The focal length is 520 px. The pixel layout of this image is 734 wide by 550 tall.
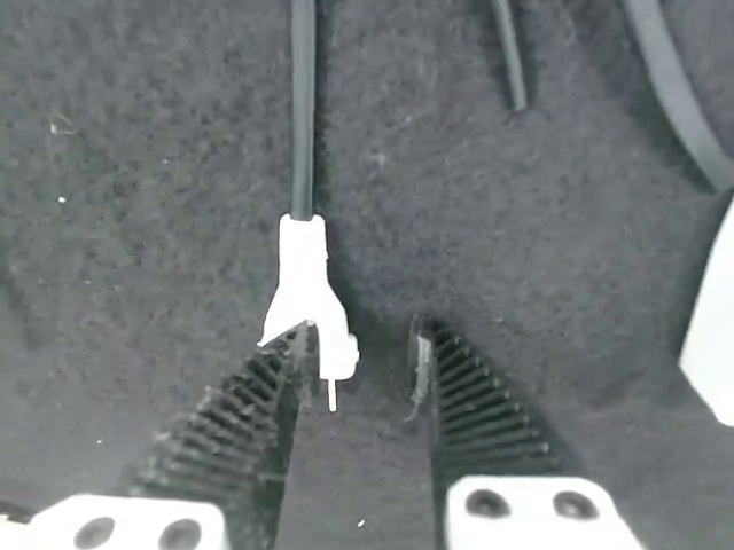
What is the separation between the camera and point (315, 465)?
154mm

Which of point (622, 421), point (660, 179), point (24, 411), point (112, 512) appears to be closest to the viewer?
point (112, 512)

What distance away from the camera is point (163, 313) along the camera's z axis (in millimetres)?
131

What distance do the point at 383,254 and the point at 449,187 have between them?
0.069 ft

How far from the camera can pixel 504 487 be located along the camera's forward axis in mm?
78

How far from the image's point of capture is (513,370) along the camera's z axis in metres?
0.13

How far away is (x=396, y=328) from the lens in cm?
12.4

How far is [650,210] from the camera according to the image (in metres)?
0.10

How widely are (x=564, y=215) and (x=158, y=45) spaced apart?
0.278ft

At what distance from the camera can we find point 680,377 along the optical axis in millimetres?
121

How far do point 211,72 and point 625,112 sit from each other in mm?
77

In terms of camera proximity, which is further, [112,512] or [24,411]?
[24,411]

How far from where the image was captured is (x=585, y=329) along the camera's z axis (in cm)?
11.7

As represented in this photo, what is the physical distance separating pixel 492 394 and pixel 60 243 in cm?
10.5

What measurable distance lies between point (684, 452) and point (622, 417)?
2.0 centimetres

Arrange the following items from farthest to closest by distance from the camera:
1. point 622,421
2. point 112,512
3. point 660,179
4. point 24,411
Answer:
1. point 24,411
2. point 622,421
3. point 660,179
4. point 112,512

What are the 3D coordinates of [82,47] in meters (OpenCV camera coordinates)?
(-0.057, -0.044, 0.099)

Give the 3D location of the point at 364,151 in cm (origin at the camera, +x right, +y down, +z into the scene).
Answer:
(-0.3, -2.5, 10.3)

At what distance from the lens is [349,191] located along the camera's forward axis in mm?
107

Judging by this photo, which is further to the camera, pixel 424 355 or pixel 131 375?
pixel 131 375

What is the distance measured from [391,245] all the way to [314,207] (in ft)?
0.06

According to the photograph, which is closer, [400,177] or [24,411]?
[400,177]

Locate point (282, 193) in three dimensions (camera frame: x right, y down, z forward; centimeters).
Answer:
(-2.1, -1.7, 11.0)
